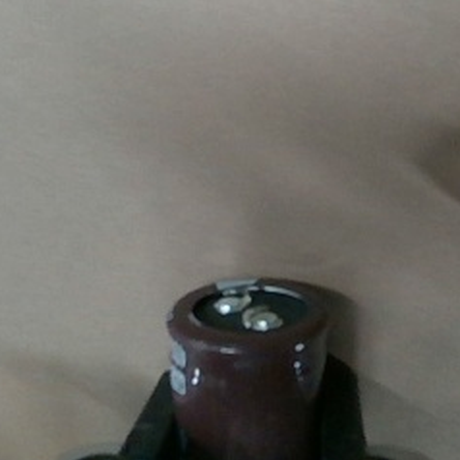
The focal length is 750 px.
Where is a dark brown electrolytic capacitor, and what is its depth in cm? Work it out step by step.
Position in the image: (242, 385)
Endpoints: (182, 446), (317, 446)
Size in pixels = 317 − 182 = 135 px
Physical size ≈ 2.4 cm
Distance from the camera = focal length × physical size ÷ size in pixels = 750 × 2.4 ÷ 135 = 13.3 cm
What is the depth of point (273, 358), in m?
0.127
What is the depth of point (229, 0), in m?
0.142
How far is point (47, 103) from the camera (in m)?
0.151
